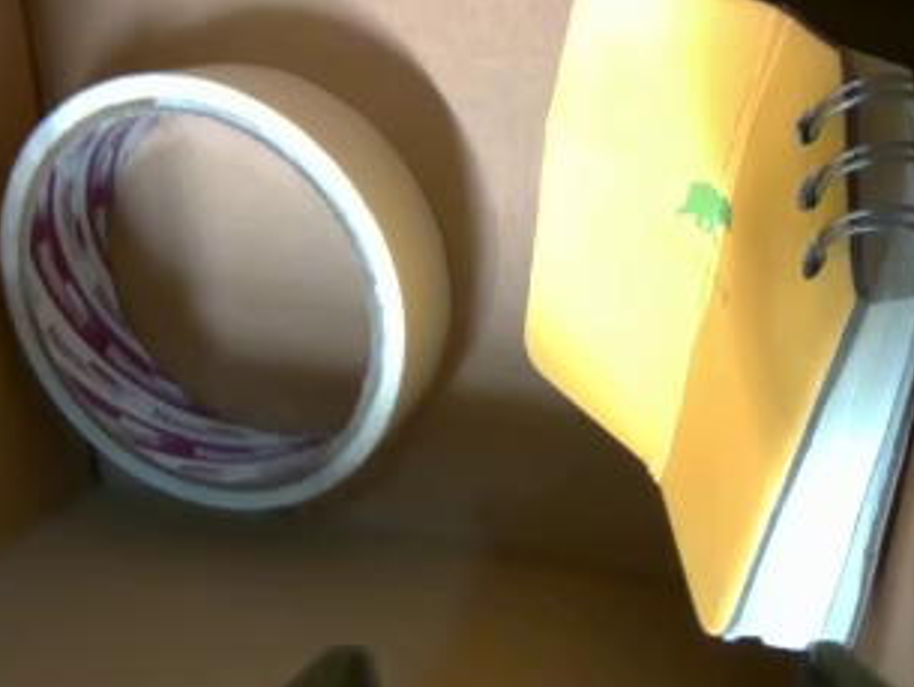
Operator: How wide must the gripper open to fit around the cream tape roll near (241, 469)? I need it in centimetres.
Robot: 8.6
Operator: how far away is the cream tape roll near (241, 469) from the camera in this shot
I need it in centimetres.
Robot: 21.2
